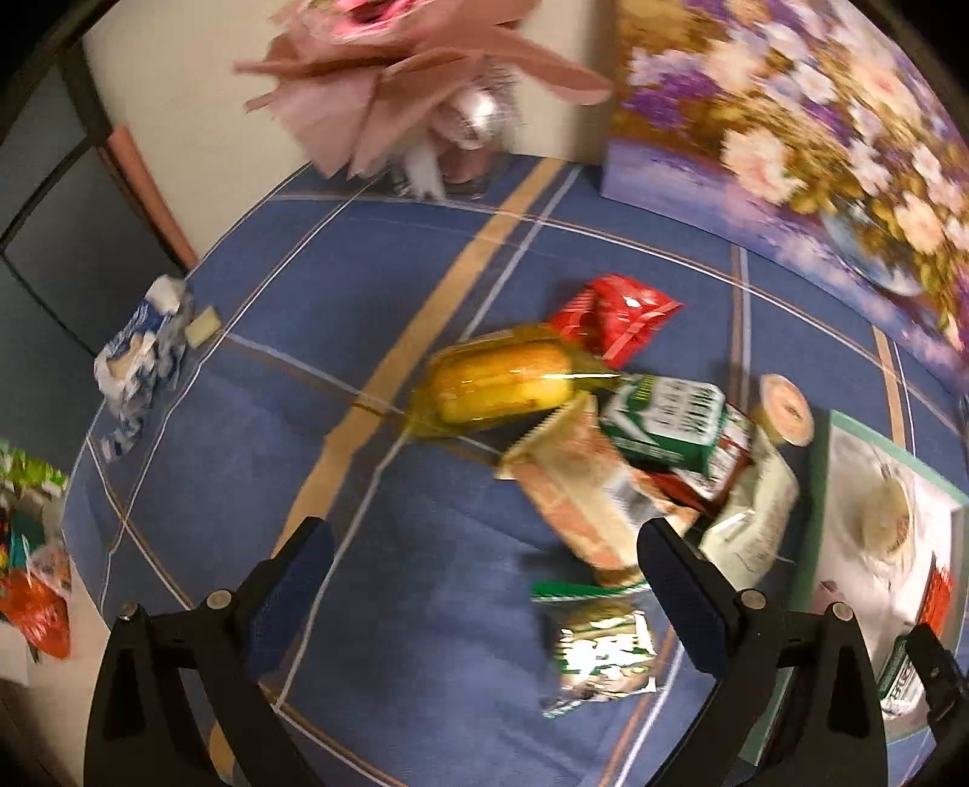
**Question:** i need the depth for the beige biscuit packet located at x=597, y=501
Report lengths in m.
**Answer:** It's 0.163 m away.

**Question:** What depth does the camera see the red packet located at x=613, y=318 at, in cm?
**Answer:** 19.8 cm or so.

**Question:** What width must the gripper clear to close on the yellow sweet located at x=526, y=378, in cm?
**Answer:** The yellow sweet located at x=526, y=378: about 3.5 cm.

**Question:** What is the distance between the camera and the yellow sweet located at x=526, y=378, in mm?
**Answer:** Depth: 188 mm.

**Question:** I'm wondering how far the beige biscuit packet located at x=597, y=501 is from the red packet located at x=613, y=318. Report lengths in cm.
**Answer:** It's about 10.4 cm.

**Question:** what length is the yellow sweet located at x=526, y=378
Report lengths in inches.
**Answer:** 2.9 in, roughly.

